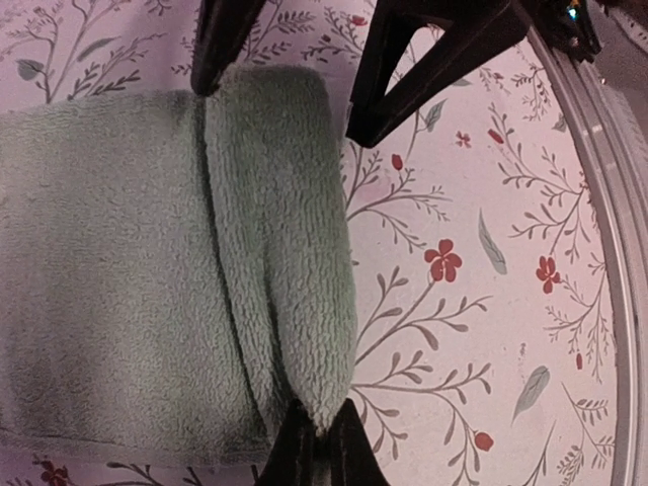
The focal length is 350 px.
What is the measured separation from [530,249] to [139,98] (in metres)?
0.188

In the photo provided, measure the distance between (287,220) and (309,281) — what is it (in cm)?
1.8

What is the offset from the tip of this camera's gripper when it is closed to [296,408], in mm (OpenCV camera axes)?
(-7, -7, -10)

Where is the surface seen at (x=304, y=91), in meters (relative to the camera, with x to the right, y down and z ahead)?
(-0.006, -0.048, 0.107)

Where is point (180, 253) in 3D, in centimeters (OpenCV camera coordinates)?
(-4.4, 0.5, 10.3)

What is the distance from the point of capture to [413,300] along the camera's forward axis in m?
0.128

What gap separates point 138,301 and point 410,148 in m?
0.130

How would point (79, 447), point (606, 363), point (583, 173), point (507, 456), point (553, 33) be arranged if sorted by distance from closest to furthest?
point (79, 447) < point (507, 456) < point (606, 363) < point (583, 173) < point (553, 33)

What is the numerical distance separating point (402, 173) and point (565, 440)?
6.03 inches

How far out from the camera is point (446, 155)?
6.17 inches

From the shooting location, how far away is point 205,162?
4.41 inches

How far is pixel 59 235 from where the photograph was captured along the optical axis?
97mm

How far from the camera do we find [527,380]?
12.5 cm

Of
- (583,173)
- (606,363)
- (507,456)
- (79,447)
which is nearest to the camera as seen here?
(79,447)

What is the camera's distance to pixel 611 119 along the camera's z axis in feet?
0.710

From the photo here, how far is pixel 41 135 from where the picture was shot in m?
0.108

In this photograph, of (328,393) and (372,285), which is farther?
(372,285)

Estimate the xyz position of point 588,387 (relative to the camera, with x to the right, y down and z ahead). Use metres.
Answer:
(0.137, 0.077, 0.129)

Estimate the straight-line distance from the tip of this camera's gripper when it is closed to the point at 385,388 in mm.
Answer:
31

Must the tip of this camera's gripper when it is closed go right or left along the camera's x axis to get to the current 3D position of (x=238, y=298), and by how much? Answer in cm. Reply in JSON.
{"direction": "left", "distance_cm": 2.4}

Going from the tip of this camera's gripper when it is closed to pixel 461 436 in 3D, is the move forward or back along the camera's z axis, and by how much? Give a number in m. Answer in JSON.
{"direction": "forward", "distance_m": 0.019}

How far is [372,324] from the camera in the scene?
0.122 meters

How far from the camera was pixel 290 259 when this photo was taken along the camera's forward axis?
9.3 cm

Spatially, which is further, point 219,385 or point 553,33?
point 553,33

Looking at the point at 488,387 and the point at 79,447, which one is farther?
the point at 488,387

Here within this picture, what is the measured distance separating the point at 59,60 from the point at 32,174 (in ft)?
0.294

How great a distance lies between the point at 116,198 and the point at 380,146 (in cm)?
11.1
